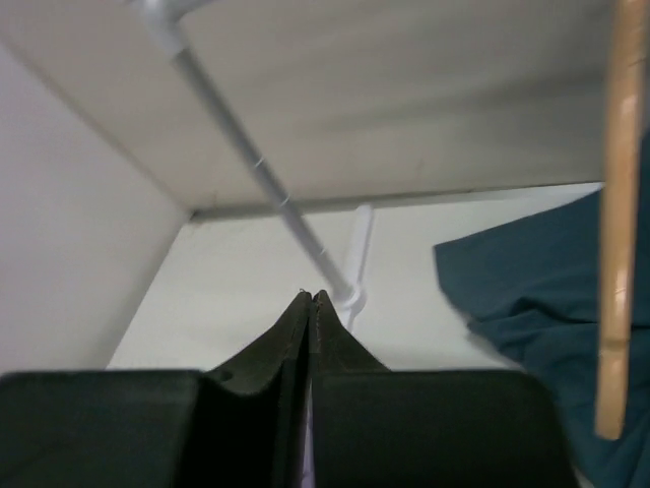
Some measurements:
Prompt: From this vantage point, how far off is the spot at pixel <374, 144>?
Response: Estimated at 69.6 centimetres.

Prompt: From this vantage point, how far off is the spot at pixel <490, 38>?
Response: Estimated at 50.4 centimetres.

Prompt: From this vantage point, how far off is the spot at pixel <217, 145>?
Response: Estimated at 79.9 centimetres.

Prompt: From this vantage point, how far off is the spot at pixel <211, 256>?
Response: Estimated at 87.4 centimetres.

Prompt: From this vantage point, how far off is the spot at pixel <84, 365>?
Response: Estimated at 82.9 centimetres.

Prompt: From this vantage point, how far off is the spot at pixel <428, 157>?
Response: Estimated at 68.8 centimetres.

